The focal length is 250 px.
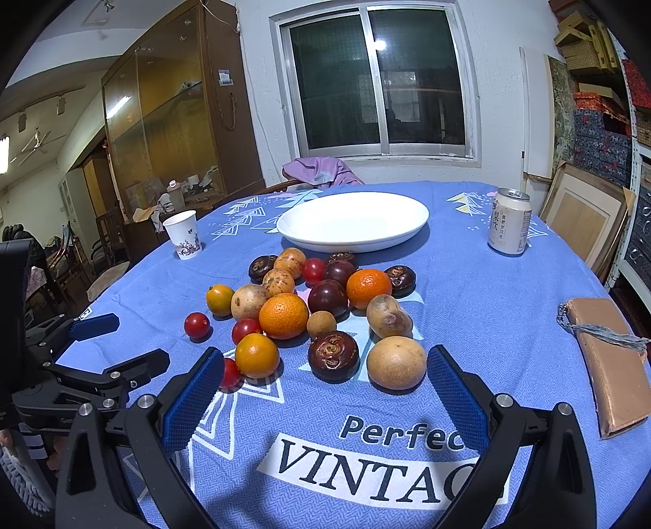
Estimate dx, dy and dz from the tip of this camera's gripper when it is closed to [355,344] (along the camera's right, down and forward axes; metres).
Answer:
(0.022, 0.017, 0.069)

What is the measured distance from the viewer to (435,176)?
1.30 meters

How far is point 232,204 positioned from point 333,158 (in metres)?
0.67

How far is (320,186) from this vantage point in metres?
1.21

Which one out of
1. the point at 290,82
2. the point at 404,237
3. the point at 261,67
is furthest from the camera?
the point at 290,82

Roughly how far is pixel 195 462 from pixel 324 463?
9.7 centimetres

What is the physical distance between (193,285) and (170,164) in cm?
140.9

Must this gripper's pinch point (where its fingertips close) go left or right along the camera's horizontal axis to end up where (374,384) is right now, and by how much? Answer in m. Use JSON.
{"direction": "right", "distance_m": 0.036}

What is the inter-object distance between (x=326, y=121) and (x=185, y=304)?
154.7cm

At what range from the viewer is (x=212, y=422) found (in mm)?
162

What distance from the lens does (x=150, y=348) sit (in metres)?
0.24

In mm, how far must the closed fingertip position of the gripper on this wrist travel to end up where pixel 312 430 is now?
78

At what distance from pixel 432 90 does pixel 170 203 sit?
1.73 metres

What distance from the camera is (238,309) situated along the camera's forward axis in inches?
9.55

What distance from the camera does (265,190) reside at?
1260 mm

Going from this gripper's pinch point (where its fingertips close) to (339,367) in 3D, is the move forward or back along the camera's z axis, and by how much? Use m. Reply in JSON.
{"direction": "forward", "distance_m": 0.054}

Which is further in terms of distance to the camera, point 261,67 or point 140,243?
point 140,243

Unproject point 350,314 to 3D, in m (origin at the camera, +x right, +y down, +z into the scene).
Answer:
(0.024, 0.038, 0.257)

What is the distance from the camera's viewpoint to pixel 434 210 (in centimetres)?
46.9

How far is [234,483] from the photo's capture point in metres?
0.12

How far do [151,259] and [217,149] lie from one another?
36.53 inches

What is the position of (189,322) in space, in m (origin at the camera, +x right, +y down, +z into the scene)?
(-0.150, 0.049, 0.241)

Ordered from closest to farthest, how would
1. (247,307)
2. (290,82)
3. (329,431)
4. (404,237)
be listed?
(329,431), (247,307), (404,237), (290,82)

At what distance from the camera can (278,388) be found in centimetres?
18.9

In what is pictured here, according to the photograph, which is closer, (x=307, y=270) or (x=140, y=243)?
(x=307, y=270)

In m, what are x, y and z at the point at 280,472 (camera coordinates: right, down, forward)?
(-0.030, 0.128, 0.126)

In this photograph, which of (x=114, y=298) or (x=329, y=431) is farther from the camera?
(x=114, y=298)
